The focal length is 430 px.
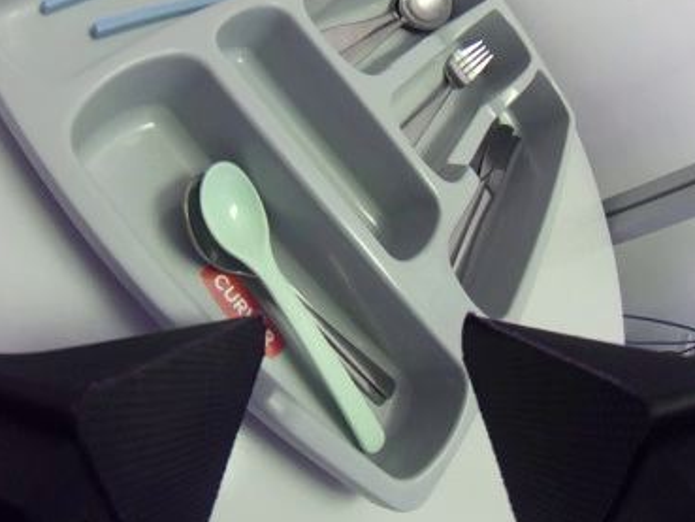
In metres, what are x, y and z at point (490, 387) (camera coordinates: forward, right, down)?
(0.098, 0.034, 0.032)

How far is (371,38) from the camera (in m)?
0.257

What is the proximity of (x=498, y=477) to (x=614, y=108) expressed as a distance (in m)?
0.658

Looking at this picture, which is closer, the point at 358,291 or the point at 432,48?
the point at 358,291

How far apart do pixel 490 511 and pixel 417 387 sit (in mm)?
119

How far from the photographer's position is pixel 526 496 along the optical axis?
7.9 centimetres

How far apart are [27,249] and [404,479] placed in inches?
6.43

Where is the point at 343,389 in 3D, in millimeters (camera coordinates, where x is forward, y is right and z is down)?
(174, -2, 54)

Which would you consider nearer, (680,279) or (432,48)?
(432,48)

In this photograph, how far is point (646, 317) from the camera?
896mm

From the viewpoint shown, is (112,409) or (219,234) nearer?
(112,409)

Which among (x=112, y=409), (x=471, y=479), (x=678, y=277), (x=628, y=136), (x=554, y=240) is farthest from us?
(x=678, y=277)

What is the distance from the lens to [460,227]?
0.866ft

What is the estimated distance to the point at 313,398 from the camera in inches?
6.76

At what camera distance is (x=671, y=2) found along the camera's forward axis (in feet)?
1.372

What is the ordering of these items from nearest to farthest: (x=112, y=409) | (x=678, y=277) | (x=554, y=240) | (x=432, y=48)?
1. (x=112, y=409)
2. (x=432, y=48)
3. (x=554, y=240)
4. (x=678, y=277)

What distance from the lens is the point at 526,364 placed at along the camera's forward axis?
0.263 ft

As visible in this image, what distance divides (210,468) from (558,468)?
0.071m

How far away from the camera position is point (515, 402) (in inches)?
3.36

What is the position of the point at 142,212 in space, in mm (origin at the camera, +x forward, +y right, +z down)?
(147, -77, -17)

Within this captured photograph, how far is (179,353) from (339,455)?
93 mm

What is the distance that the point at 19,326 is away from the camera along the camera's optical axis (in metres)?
0.111
